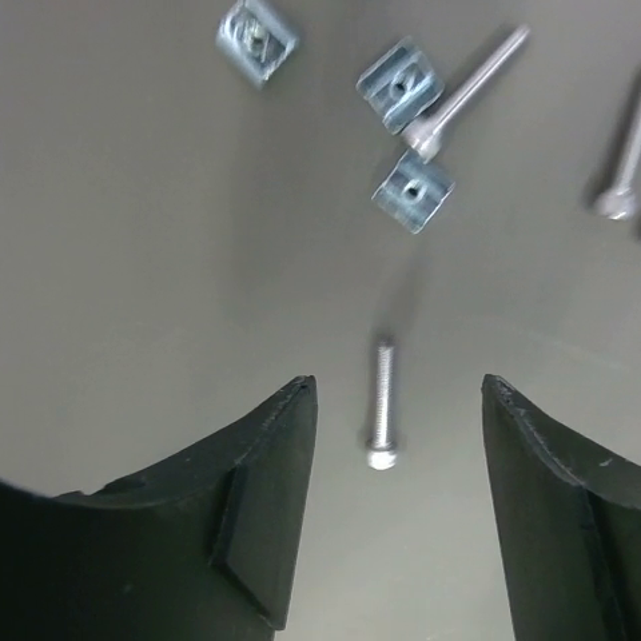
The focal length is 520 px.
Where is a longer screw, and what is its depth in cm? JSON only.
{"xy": [423, 134], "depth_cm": 16.5}
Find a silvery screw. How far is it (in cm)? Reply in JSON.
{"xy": [617, 203], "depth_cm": 17.8}
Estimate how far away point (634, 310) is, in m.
0.193
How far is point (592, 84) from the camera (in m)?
0.168
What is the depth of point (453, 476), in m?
0.212
